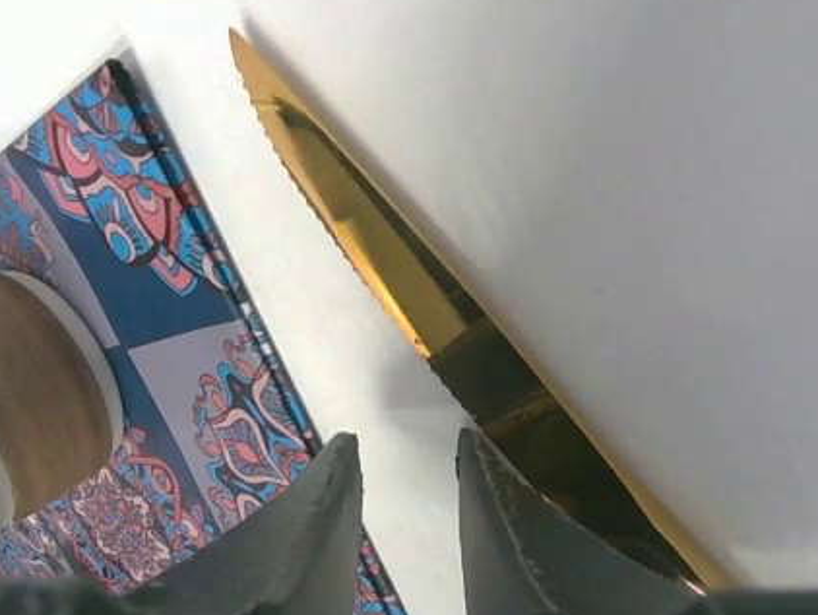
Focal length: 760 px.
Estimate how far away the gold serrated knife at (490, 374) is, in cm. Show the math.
Actual size ≈ 11.5 cm
Edge pixels: (256, 111), (671, 578)
Apparent size = sqrt((671 - 256)^2 + (578 - 111)^2) = 625 px
Distance = focal length * actual size / apparent size = 760 * 11.5 / 625 = 14.0 cm
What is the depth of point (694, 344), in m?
0.116
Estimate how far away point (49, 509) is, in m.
0.287
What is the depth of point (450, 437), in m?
0.153
